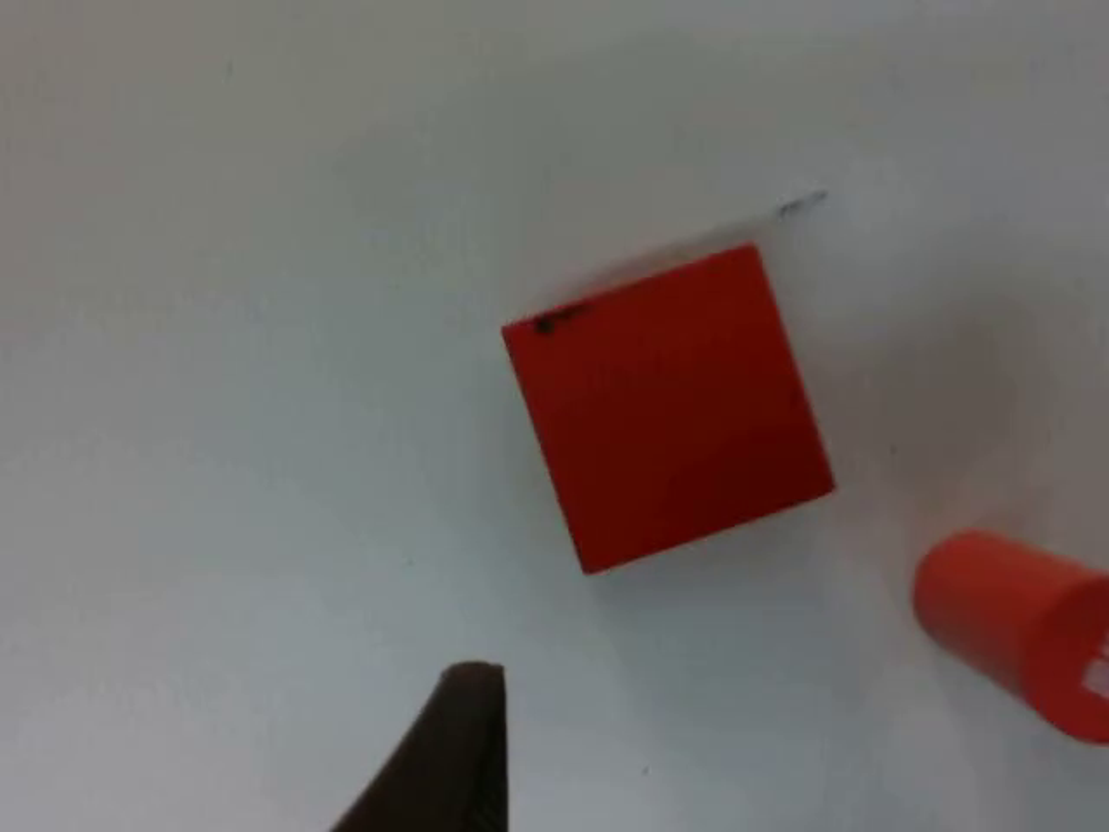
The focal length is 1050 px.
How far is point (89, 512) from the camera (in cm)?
24.0
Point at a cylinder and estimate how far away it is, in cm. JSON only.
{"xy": [1021, 630], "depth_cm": 18.7}
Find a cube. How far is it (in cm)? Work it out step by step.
Location: (667, 408)
Edge pixels: (541, 447), (793, 361)
Apparent size = sqrt((793 - 541)**2 + (447 - 361)**2) = 266 px
Actual size ~ 4.9 cm
Depth = focal length * actual size / apparent size = 1050 * 4.9 / 266 = 19.3 cm
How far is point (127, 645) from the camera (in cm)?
24.1
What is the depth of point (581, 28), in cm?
23.9
